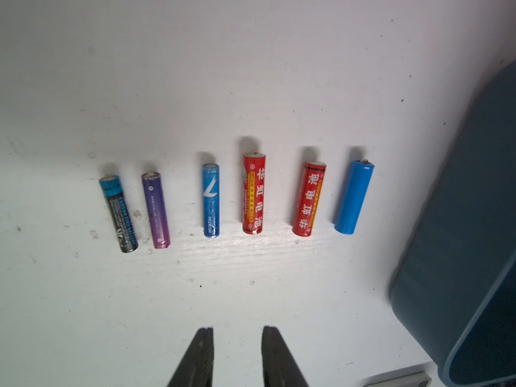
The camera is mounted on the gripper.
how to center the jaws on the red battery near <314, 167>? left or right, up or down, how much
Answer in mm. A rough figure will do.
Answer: right: 45 millimetres; up: 43 millimetres
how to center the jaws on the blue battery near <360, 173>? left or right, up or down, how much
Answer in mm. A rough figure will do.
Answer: right: 78 millimetres; up: 37 millimetres
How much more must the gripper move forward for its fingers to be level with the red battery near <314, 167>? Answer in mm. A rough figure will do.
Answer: approximately 76 millimetres
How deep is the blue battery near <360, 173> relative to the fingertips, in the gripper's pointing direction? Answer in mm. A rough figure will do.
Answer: approximately 84 millimetres
